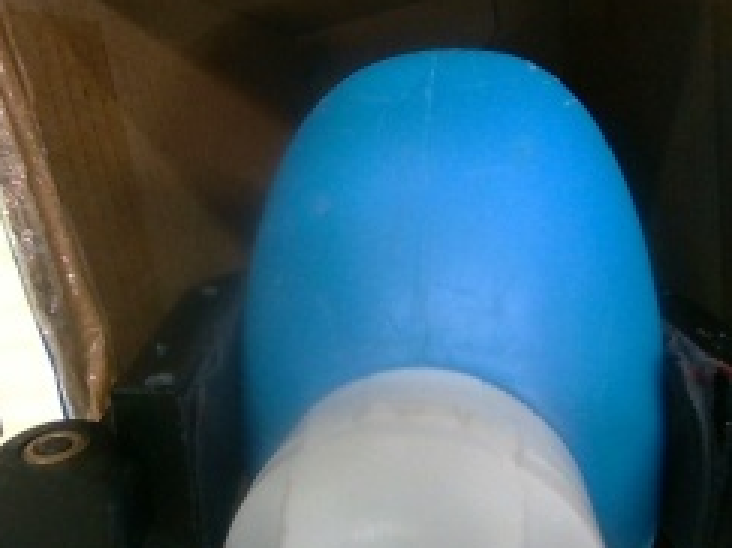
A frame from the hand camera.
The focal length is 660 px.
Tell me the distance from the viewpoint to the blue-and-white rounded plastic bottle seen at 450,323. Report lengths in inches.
2.8in
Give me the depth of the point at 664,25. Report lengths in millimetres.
118mm
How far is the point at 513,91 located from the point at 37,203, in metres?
0.064m
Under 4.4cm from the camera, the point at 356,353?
No
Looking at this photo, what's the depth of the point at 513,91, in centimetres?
8.7cm
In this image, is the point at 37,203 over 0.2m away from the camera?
No
